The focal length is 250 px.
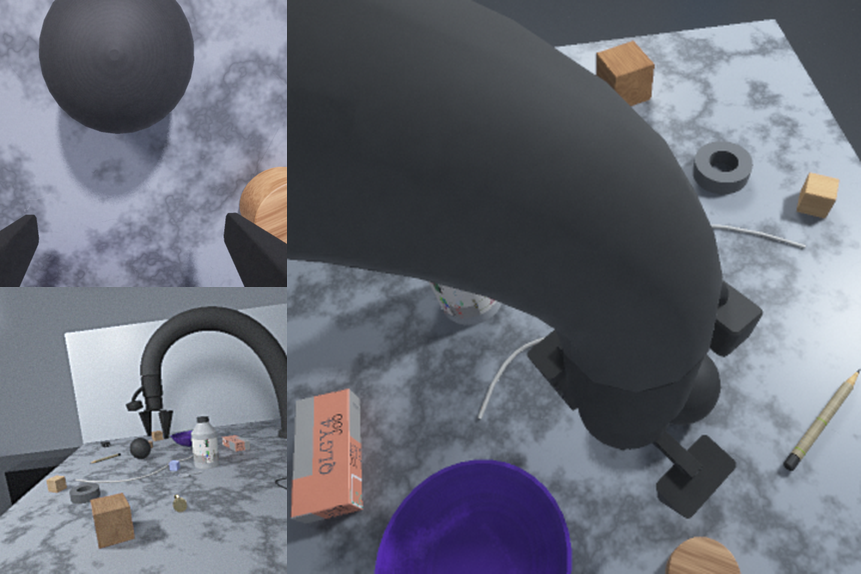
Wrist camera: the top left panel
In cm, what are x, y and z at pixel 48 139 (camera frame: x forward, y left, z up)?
(15.4, 5.9, 0.3)

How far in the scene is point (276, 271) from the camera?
0.076 meters

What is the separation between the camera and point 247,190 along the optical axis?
166 millimetres

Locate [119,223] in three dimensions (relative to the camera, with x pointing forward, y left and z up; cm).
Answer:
(17.3, 1.7, -5.6)

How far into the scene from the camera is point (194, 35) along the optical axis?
5.60 inches

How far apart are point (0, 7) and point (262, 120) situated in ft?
0.541

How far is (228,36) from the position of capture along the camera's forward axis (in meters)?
0.143

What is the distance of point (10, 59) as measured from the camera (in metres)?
0.140

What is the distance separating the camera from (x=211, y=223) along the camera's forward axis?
0.177m

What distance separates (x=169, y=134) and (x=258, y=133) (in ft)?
0.187

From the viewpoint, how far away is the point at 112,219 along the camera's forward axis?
172 millimetres

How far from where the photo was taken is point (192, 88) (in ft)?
0.493

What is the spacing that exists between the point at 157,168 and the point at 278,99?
86mm

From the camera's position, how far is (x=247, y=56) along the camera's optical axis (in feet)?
0.483

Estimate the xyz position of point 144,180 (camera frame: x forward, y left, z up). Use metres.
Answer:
(0.165, -0.001, -0.024)

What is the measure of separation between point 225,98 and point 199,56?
0.030 metres
